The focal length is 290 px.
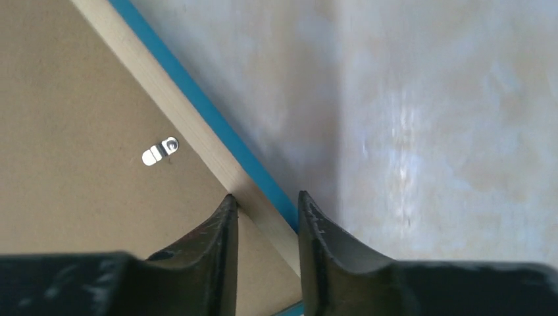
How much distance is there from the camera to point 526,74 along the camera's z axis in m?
0.119

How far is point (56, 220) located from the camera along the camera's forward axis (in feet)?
0.601

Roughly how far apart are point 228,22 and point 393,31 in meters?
0.077

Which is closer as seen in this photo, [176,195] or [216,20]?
[216,20]

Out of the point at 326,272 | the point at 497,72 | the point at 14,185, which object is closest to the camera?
the point at 326,272

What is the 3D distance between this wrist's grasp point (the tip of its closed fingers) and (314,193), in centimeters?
2.3

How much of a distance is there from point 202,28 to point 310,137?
0.250ft

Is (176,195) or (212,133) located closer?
(212,133)

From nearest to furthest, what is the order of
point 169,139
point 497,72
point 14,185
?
point 497,72, point 169,139, point 14,185

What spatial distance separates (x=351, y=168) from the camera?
144 millimetres

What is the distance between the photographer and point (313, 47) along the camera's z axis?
132mm

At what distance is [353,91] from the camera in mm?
134

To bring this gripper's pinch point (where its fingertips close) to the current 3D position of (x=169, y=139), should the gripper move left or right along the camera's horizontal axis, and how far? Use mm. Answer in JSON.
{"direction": "left", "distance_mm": 57}

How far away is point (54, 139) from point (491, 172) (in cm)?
24.0

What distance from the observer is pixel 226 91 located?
0.480ft

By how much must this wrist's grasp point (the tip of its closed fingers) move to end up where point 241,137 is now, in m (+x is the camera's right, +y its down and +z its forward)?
(-0.016, -0.032, 0.002)

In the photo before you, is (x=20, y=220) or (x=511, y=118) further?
(x=20, y=220)

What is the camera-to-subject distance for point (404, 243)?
0.149m

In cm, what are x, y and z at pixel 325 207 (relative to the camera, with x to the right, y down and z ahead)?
(2.5, 2.5, 15.2)

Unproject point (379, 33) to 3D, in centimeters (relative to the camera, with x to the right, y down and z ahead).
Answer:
(4.4, -5.6, 12.5)

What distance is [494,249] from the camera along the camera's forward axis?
141 mm

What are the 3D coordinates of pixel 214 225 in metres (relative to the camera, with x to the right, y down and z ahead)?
(-0.022, 0.023, 0.099)

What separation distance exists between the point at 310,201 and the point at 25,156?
0.180 metres

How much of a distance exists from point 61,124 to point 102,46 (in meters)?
0.056

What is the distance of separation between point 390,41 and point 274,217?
96 mm

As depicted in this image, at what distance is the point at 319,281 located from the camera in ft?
0.209

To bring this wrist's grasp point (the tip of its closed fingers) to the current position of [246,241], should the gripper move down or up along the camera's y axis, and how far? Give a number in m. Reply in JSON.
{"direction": "down", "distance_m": 0.025}
